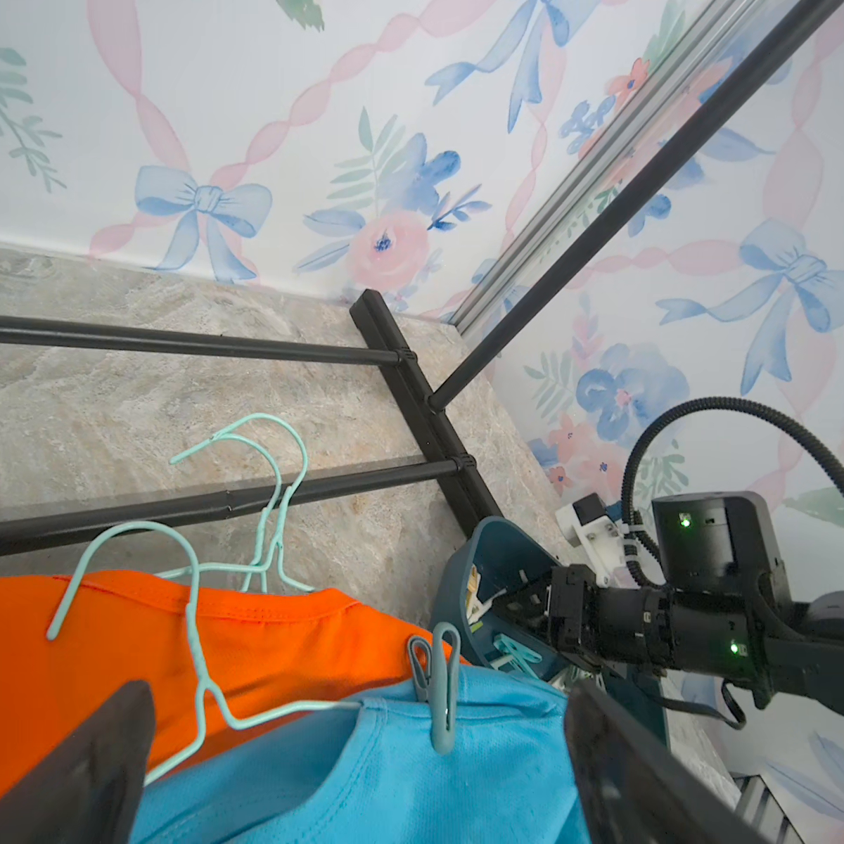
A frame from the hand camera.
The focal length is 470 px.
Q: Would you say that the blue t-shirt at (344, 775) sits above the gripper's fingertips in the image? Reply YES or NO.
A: NO.
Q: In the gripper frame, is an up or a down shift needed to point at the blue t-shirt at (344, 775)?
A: Down.
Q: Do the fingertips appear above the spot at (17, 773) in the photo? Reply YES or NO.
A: YES.
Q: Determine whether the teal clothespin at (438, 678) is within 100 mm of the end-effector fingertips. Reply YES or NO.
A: NO
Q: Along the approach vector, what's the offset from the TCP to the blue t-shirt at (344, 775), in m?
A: Approx. 0.053 m.
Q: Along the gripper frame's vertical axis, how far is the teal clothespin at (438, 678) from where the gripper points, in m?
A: Down: 0.141 m.
